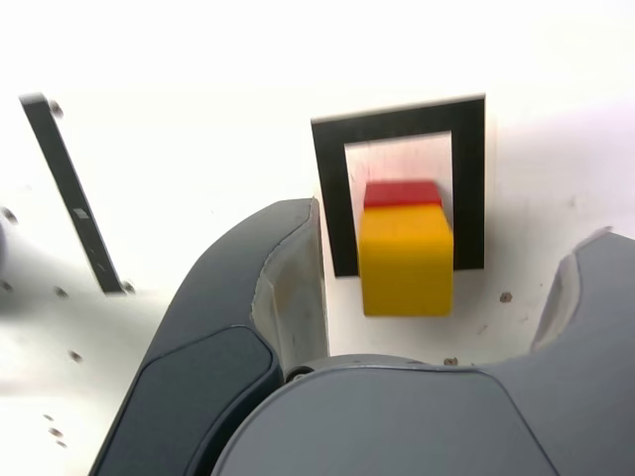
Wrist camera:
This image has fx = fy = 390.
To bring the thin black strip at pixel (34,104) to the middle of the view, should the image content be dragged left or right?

right

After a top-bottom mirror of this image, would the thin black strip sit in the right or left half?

left

